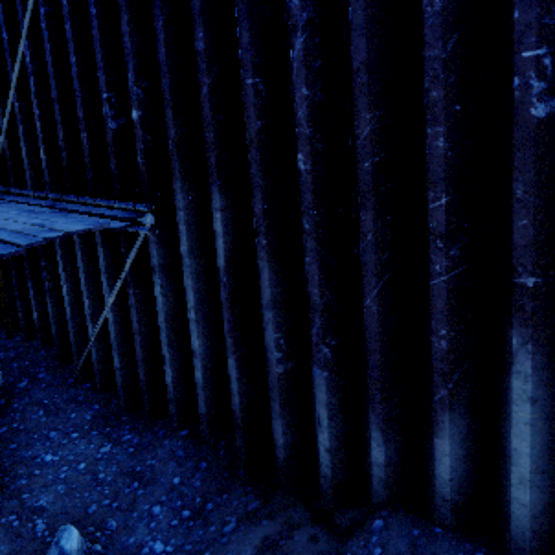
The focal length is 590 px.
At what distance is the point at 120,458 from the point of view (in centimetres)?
613

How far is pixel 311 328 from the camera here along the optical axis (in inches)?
176

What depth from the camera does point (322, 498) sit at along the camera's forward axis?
4933 mm

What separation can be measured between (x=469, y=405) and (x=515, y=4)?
237cm

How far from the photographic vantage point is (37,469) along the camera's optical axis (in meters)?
6.17

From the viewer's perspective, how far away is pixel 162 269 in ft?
18.6

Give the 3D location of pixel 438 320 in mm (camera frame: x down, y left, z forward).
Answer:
(242, -991, 3691)

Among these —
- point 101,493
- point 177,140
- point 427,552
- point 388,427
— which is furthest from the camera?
point 101,493

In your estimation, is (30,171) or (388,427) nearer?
(388,427)

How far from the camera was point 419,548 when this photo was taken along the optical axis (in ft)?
13.1

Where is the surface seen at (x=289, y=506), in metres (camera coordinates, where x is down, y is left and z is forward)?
(1.80, -0.09, 4.96)

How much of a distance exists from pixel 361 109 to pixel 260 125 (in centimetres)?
93

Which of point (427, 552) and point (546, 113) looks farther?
point (427, 552)

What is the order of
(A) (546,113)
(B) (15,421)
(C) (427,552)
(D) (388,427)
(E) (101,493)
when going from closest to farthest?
1. (A) (546,113)
2. (C) (427,552)
3. (D) (388,427)
4. (E) (101,493)
5. (B) (15,421)

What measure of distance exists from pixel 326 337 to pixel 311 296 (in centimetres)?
32

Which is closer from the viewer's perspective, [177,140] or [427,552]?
[427,552]

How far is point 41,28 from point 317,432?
16.9ft

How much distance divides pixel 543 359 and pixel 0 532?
4.73 meters

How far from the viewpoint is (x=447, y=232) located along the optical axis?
3.48m

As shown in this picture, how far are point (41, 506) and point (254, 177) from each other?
12.2 feet

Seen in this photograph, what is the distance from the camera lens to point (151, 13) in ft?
16.2

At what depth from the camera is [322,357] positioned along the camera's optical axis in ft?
14.7

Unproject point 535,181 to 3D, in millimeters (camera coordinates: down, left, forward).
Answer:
(-518, -1343, 3041)
